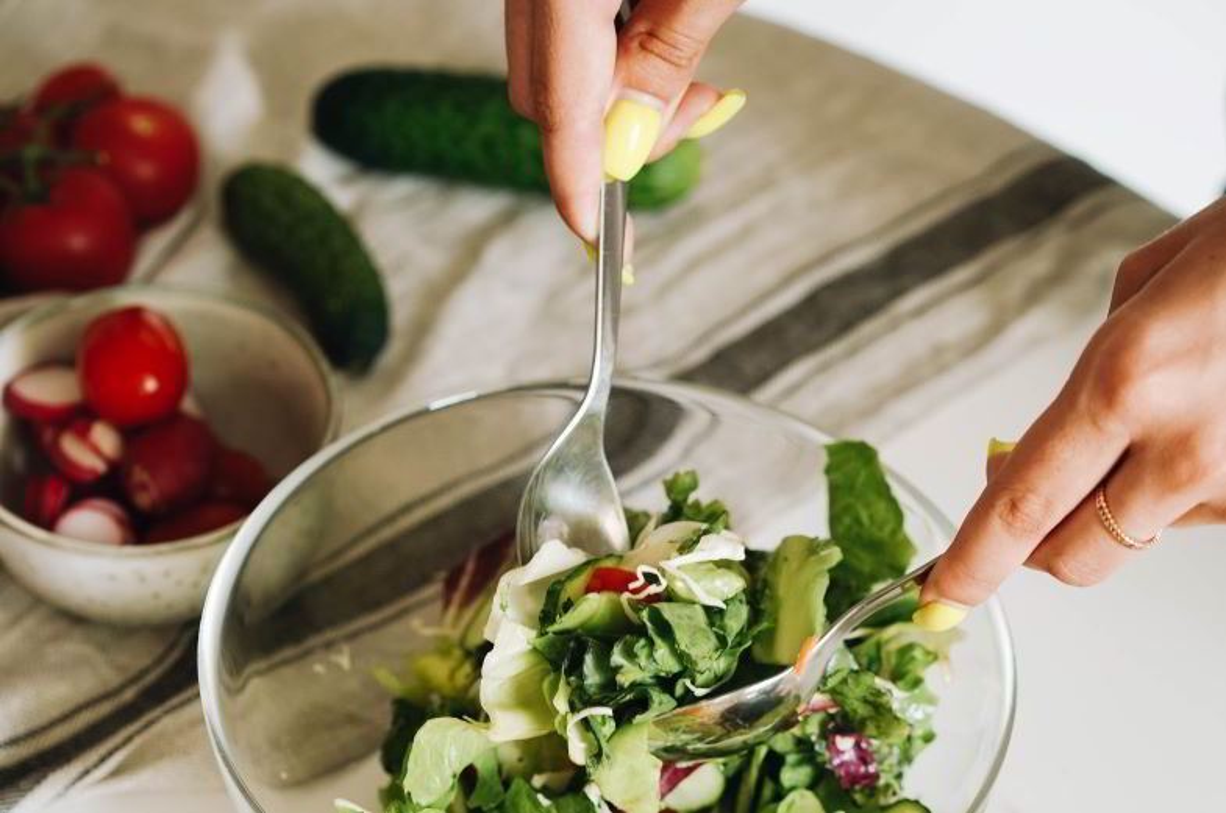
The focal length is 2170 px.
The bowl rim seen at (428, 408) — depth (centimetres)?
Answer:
Somewhere near 67.1 centimetres.
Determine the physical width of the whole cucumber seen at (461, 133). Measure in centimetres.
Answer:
The whole cucumber seen at (461, 133): about 4.1 centimetres.
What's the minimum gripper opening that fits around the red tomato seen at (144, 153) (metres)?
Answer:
I'd say 0.050 metres.
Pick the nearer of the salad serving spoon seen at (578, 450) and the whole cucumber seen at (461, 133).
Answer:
The salad serving spoon is nearer.
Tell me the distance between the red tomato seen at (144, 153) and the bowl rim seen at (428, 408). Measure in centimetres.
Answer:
My estimate is 23.0 centimetres.
